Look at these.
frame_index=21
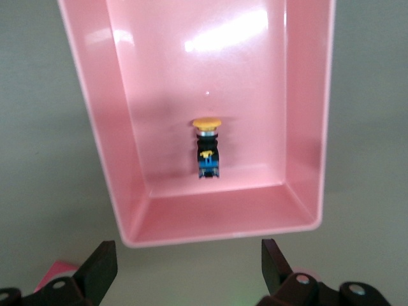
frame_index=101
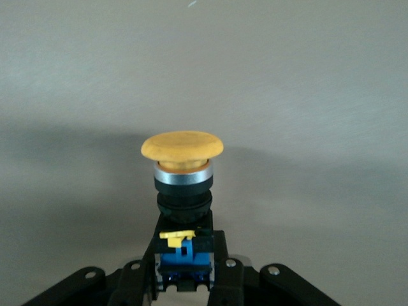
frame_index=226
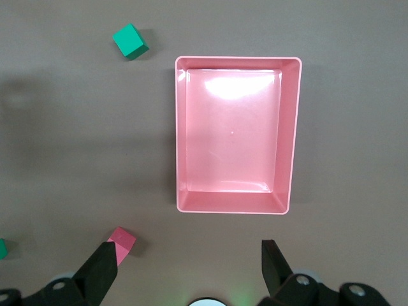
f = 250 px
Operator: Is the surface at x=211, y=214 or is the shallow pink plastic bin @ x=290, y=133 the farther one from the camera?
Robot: The surface at x=211, y=214
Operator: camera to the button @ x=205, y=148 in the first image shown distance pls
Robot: 13.1 inches
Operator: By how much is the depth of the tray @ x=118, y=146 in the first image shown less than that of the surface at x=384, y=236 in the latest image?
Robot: 13.3 inches
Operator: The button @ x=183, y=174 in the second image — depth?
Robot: 4.5 inches
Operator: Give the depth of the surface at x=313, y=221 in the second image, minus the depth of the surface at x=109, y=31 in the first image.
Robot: -3.6 inches
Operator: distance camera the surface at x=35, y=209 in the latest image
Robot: 26.0 inches
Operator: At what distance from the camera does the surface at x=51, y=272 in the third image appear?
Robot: 27.8 inches
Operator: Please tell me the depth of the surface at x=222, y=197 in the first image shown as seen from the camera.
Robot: 14.7 inches
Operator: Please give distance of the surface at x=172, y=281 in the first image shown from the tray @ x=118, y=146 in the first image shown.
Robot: 11.6 inches
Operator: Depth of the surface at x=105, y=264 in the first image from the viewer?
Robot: 5.2 inches
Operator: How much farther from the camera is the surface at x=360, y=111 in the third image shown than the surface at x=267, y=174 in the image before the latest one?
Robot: 14.5 inches
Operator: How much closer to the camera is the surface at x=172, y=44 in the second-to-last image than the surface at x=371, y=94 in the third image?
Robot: 14.5 inches
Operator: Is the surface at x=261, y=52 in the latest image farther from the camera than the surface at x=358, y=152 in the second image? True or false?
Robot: True
